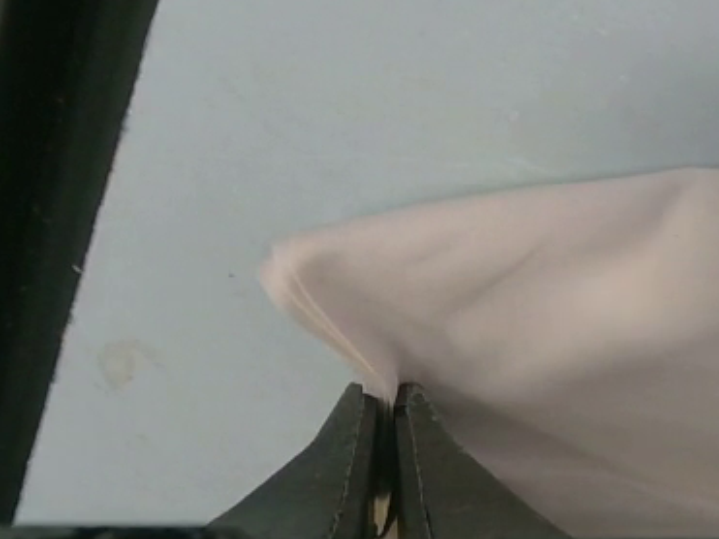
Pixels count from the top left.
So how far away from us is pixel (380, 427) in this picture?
0.130 metres.
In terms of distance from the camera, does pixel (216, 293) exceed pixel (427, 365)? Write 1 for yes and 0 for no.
1
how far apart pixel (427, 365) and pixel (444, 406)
0.008 metres.
